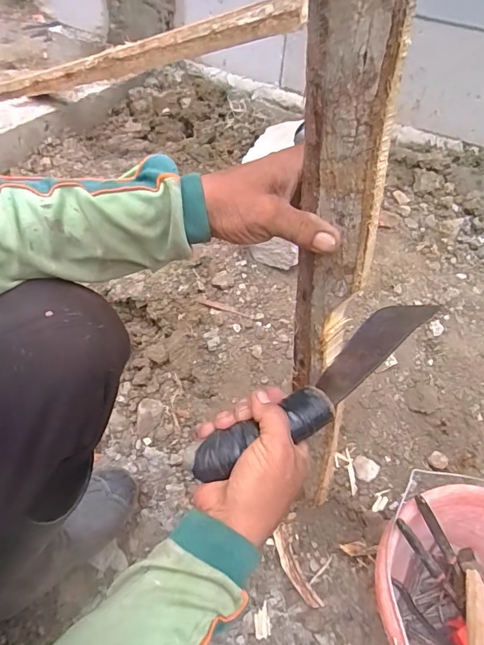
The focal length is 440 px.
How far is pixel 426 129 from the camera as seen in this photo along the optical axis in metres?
0.996

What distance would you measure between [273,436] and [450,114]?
3.011ft

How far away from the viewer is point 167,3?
115.2 cm

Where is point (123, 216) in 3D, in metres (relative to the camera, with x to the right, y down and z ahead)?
(-0.091, -0.081, 0.340)

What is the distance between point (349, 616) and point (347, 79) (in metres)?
0.654

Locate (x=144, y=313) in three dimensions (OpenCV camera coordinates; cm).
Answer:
(-18.7, -1.7, 84.7)

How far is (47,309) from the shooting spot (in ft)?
1.047

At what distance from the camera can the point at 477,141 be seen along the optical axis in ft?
3.100

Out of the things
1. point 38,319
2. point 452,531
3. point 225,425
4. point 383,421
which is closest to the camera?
point 38,319

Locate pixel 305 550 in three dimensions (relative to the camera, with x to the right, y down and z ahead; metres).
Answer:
(0.095, 0.339, 0.651)

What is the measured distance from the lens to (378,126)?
0.285m

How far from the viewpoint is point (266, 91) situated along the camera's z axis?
3.718ft

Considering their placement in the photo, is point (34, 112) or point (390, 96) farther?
point (34, 112)

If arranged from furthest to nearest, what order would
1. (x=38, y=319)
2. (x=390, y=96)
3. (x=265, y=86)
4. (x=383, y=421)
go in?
(x=265, y=86), (x=383, y=421), (x=38, y=319), (x=390, y=96)

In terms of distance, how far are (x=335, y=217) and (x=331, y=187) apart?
24 millimetres

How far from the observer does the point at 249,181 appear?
0.342 m

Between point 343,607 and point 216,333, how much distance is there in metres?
0.449

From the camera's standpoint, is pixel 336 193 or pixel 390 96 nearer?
pixel 390 96

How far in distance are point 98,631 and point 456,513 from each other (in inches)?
19.55

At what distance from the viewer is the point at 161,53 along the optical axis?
725 mm

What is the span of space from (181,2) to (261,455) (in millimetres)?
1220

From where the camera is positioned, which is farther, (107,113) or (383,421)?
(107,113)

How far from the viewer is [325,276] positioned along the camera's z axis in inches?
15.14
